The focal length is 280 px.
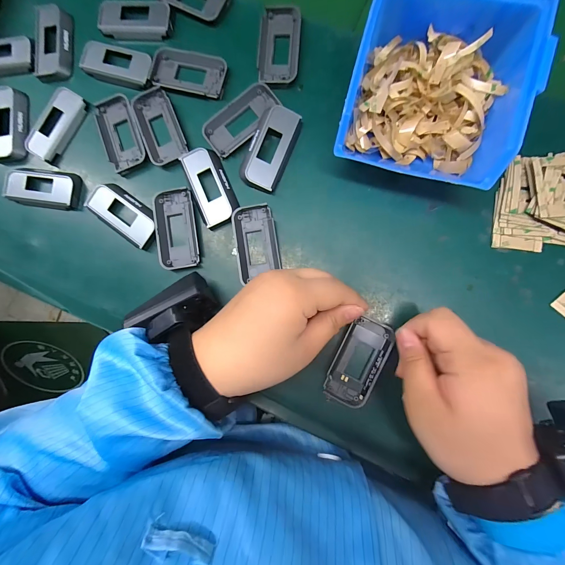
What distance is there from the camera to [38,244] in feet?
0.913

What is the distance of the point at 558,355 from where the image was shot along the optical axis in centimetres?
23.9

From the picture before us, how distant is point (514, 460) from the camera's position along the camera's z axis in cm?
17.3

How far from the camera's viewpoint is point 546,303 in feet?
0.774

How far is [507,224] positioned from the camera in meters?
0.241

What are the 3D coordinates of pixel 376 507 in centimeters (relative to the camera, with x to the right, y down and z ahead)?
(6.0, 14.4, 17.8)

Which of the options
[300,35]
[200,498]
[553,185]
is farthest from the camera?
[300,35]

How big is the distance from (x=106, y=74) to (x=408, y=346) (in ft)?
1.250

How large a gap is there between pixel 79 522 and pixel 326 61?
370mm

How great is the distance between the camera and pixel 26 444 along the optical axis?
0.667 feet

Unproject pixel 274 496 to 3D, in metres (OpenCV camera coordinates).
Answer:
(-0.005, 0.125, 0.163)

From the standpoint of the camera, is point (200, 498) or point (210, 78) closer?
point (200, 498)

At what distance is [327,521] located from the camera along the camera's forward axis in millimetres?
164

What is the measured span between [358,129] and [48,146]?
303 mm

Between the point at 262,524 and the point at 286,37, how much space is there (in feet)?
1.256

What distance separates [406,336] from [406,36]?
0.253m

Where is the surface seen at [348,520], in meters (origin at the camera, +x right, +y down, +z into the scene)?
(0.040, 0.143, 0.168)

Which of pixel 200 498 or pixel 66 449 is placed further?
pixel 66 449

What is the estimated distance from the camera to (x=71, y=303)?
273 millimetres

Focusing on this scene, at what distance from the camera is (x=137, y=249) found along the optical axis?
26.7cm

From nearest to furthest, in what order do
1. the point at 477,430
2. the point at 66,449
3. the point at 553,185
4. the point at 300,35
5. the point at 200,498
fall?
1. the point at 200,498
2. the point at 477,430
3. the point at 66,449
4. the point at 553,185
5. the point at 300,35

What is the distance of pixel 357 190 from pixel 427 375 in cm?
16.2
